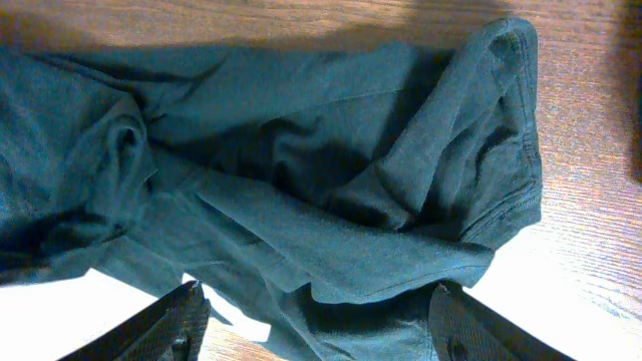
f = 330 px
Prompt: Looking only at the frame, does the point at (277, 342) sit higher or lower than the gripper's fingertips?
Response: The point at (277, 342) is lower in the frame.

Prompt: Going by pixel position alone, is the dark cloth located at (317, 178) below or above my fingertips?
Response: In the 2D image, the dark cloth located at (317, 178) is above the fingertips.

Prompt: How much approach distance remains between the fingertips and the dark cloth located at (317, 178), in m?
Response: Around 0.119 m forward.

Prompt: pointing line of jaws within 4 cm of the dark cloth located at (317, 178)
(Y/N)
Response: Y

